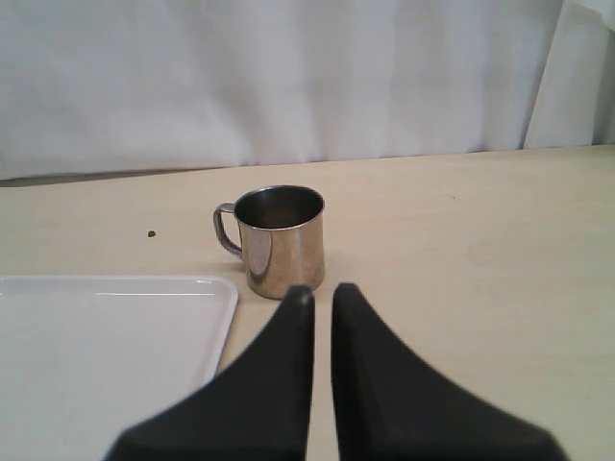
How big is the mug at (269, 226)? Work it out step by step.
True size ≈ 10.5 cm
Opposite edges: (269, 186), (269, 297)
Size in the image = 297 - 186 = 111 px
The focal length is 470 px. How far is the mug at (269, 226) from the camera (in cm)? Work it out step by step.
Depth = focal length × true size / size in the image = 470 × 10.5 / 111 = 44.5 cm
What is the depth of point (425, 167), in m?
0.675
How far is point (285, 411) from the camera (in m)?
0.061
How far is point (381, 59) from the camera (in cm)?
62.2
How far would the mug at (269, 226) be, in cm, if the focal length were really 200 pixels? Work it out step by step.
Depth = focal length × true size / size in the image = 200 × 10.5 / 111 = 18.9 cm
